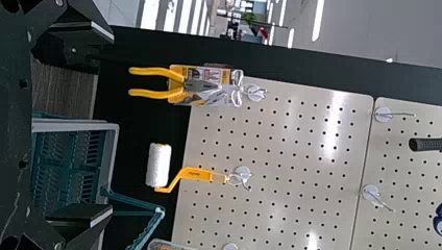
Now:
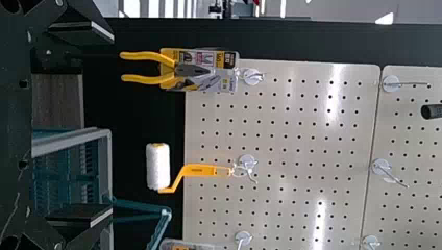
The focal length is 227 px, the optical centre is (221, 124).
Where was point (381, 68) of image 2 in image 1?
[374, 99]
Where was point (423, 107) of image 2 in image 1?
[411, 140]
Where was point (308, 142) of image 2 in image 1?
[302, 160]
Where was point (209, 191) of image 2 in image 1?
[202, 198]
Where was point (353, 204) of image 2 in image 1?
[342, 227]
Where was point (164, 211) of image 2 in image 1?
[158, 209]
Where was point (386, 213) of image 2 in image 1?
[374, 239]
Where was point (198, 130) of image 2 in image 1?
[200, 138]
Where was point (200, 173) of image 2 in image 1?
[197, 177]
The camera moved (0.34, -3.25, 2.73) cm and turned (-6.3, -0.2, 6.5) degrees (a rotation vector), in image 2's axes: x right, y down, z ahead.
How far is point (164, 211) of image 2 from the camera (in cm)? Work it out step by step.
In image 1: (158, 209)
Lens distortion: small
With the camera's turn undone = (158, 209) rotated by (6.3, 0.2, -6.5) degrees = (169, 188)
Parallax in y = 188 - 211 = -23 px
Pixels from centre = 188 - 124 = 64 px
Depth = (focal length × move down - pixels from centre × move ahead) / parallax = (227 × (-3.25) - 64 × 2.73) / (-23) = (-737.75 - 174.72) / (-23) = -912.47 / (-23) = 39.7 cm
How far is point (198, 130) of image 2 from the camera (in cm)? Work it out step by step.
In image 1: (200, 138)
Lens distortion: small
With the camera's turn undone = (200, 138) rotated by (6.3, 0.2, -6.5) degrees = (201, 115)
Parallax in y = 115 - 130 = -15 px
Pixels from centre = 115 - 124 = -9 px
Depth = (focal length × move down - pixels from centre × move ahead) / parallax = (227 × (-3.25) - (-9) × 2.73) / (-15) = (-737.75 - (-24.57)) / (-15) = -713.18 / (-15) = 47.5 cm
